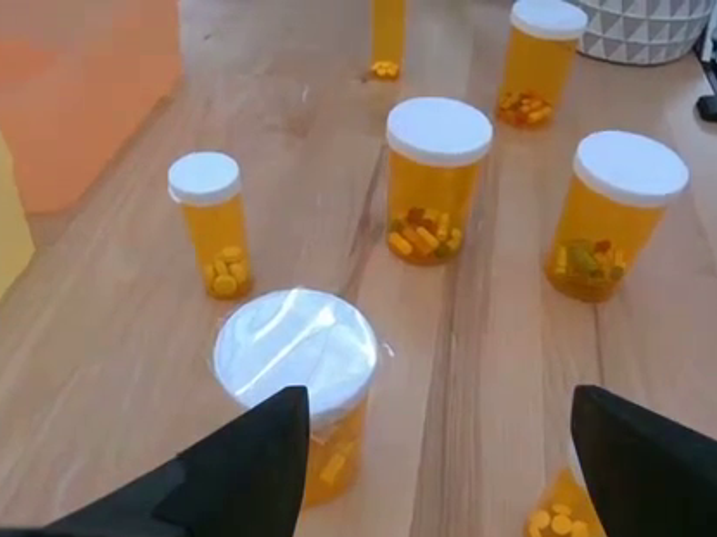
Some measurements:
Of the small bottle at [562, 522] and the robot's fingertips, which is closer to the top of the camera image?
The robot's fingertips
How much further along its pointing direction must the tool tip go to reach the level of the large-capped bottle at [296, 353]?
0.043 meters
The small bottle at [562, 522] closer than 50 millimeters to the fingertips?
No
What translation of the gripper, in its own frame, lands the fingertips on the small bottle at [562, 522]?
0.046 meters right, 0.073 meters down, 0.055 meters forward
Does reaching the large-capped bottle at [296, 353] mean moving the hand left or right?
Left
